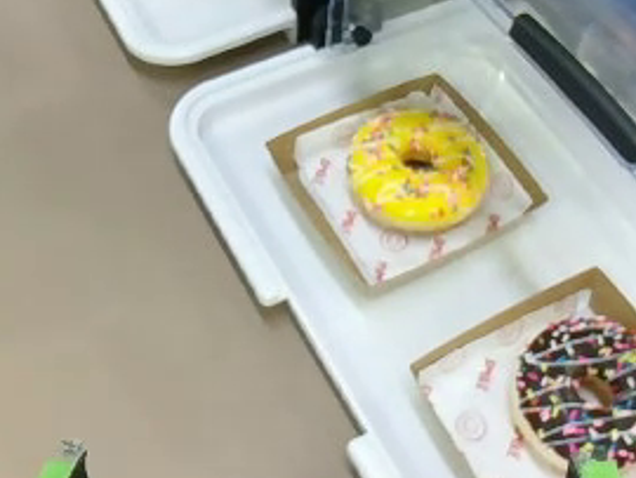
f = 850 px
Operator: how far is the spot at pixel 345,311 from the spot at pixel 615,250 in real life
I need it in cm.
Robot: That's roughly 18.9cm.
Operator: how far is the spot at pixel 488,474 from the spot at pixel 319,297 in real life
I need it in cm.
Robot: That's roughly 15.0cm.
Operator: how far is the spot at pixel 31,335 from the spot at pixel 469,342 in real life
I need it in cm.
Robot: That's roughly 26.9cm.
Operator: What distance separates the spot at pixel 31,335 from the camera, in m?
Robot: Depth: 0.513m.
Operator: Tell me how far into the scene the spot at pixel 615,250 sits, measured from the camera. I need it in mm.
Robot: 551mm, roughly.
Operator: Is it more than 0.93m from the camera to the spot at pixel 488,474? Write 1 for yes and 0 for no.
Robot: 0
